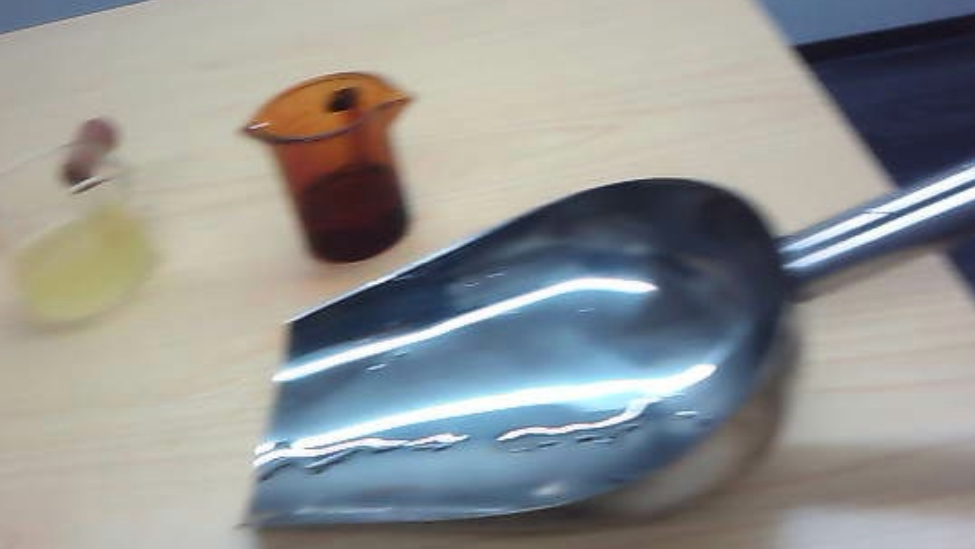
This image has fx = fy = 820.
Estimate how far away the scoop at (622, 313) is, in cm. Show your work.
Actual size ~ 10.2 cm
Edge pixels: (613, 186), (638, 511)
Size in pixels = sqrt((638 - 613)**2 + (511 - 186)**2) = 326 px
Depth = focal length * actual size / size in pixels = 820 * 10.2 / 326 = 25.7 cm
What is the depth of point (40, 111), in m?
0.58
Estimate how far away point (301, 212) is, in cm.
34.4
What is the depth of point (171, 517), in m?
0.26
